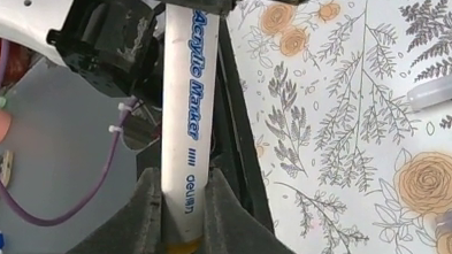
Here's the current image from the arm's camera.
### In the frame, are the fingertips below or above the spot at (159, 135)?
below

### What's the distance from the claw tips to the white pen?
approx. 0.039 metres

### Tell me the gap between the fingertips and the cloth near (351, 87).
approx. 0.232 metres

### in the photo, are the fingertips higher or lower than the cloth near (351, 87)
lower

